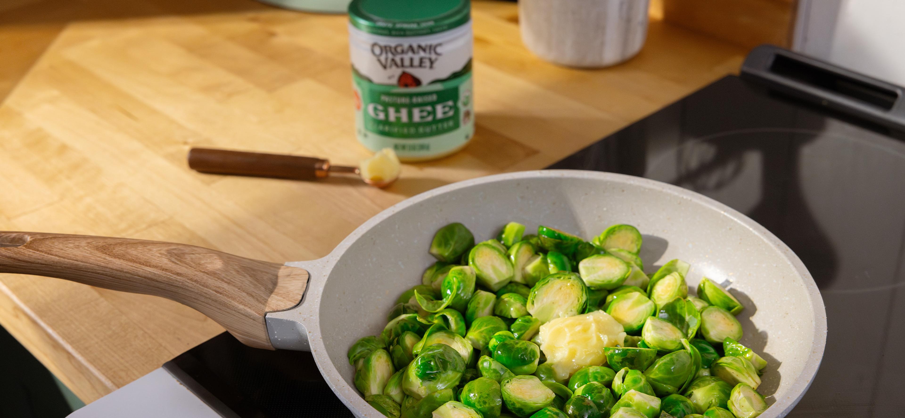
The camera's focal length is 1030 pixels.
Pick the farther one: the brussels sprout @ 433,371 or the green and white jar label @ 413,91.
The green and white jar label, it's more distant.

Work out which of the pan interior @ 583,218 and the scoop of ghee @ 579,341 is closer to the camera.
I'd say the scoop of ghee.

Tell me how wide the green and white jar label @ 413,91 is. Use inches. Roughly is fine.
Around 3 in across.

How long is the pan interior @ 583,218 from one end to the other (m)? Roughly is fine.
0.27 m.

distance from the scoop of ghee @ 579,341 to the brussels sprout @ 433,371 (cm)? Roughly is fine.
roughly 8 cm

